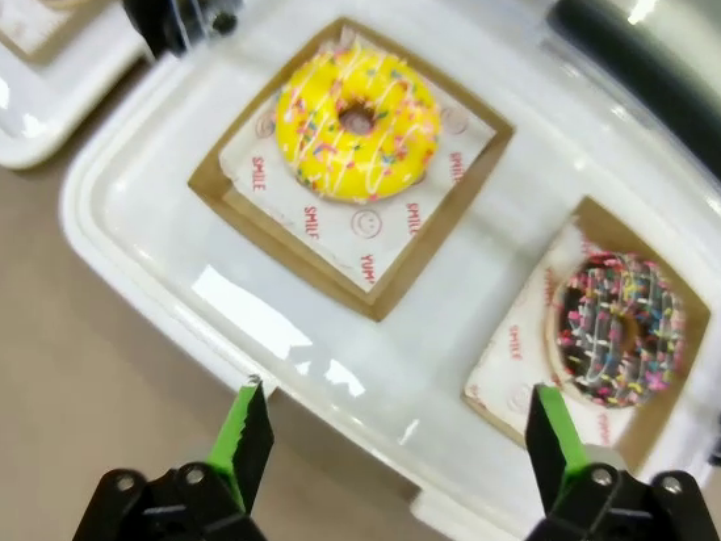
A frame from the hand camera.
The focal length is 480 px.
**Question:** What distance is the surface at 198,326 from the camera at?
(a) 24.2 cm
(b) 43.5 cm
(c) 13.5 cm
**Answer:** a

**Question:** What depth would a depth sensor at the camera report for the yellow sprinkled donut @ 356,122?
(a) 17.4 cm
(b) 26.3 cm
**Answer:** b

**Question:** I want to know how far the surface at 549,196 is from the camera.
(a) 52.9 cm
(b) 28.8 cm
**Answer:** b

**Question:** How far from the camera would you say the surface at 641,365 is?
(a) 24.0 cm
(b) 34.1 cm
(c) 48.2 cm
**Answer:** a

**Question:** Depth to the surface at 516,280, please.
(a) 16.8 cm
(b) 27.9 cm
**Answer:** b

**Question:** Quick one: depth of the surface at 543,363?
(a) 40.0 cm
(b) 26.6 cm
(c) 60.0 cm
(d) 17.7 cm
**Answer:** b

